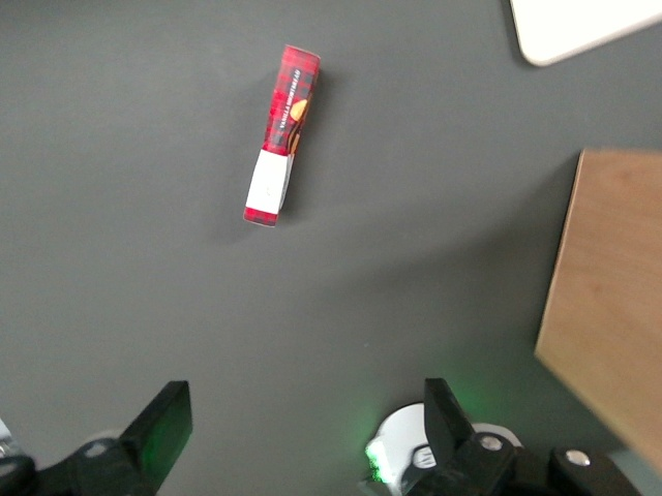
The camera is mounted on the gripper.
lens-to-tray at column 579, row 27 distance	546 mm
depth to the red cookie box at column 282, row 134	471 mm
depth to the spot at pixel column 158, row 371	672 mm
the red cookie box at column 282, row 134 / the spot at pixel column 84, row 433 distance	634 mm
